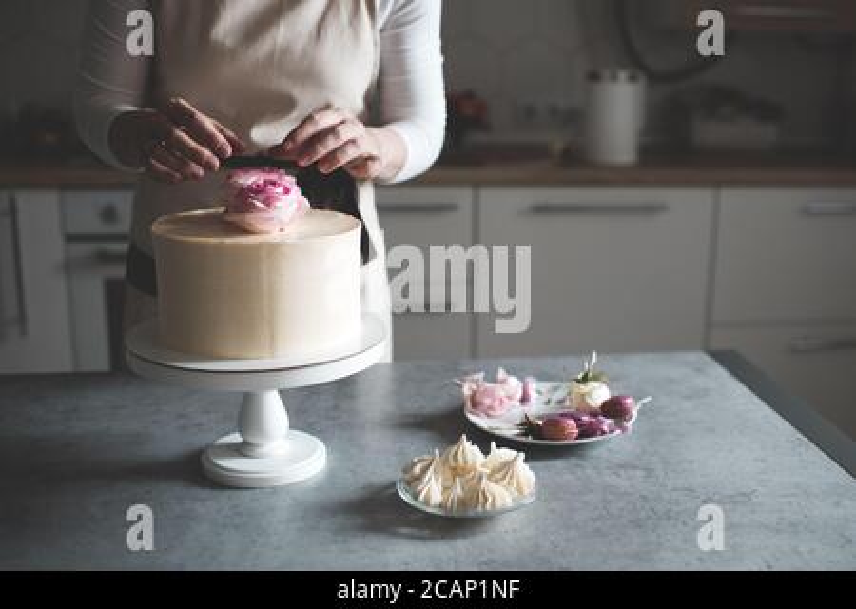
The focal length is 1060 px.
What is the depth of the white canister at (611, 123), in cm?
262.5
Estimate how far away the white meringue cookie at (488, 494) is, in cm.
99.2
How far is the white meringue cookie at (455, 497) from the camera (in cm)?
99.5
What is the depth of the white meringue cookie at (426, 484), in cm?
101.3
